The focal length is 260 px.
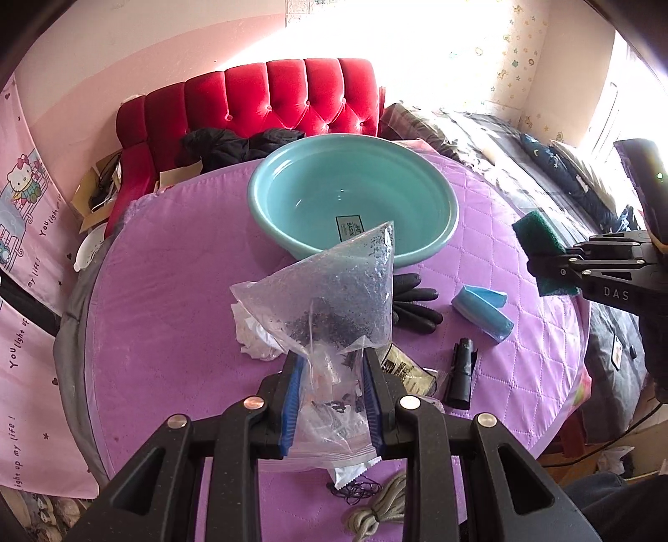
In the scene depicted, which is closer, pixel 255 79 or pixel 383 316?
pixel 383 316

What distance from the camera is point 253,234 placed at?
371mm

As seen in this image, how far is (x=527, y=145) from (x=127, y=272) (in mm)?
2038

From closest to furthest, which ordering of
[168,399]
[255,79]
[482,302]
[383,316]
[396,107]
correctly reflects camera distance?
[383,316] < [168,399] < [482,302] < [255,79] < [396,107]

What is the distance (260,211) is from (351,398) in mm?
217

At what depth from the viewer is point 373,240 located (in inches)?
4.87

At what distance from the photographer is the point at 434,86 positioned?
1122mm

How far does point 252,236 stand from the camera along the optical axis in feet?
1.212

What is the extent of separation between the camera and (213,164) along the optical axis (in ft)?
2.637

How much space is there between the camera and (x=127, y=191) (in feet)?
2.415

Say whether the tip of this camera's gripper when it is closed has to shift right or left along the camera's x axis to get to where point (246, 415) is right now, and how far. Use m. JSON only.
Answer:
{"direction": "left", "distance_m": 0.026}

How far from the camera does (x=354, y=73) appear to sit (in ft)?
2.922

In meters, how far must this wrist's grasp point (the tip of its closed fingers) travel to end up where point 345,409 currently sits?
0.034

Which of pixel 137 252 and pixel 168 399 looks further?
pixel 137 252

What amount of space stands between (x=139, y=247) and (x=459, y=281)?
513 mm

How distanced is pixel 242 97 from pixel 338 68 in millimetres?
463

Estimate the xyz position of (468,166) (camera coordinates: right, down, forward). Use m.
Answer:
(0.602, -0.529, 0.900)

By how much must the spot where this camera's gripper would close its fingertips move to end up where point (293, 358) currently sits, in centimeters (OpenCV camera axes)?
(-1.5, -0.4, -2.2)

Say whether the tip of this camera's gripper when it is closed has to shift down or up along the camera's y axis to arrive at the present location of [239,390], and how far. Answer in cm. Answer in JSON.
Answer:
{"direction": "down", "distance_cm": 7.8}

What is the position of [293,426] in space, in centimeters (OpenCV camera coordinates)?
(-1.3, 4.9, 8.2)

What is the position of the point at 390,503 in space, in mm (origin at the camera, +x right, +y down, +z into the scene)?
(60, 209, 179)

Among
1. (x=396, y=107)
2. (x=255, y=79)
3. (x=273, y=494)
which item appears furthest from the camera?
(x=396, y=107)

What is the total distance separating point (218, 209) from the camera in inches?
15.57

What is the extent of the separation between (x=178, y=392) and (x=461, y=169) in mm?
663

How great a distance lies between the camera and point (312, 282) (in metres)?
0.127

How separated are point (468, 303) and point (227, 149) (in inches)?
36.10
